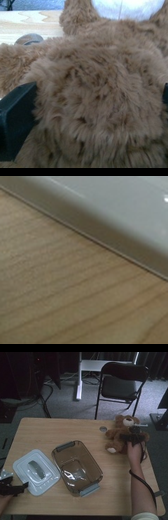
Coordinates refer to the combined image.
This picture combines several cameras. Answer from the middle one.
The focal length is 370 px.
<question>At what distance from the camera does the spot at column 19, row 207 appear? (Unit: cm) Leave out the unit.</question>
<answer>11.3</answer>
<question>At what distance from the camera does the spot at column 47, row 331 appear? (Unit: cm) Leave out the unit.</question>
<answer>10.3</answer>
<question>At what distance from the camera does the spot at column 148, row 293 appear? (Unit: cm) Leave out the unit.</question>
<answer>10.8</answer>
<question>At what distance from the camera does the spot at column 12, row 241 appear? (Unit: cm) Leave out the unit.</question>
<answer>11.0</answer>
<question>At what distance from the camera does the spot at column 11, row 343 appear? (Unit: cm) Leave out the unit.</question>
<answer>10.1</answer>
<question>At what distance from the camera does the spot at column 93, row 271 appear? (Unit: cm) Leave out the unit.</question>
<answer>10.9</answer>
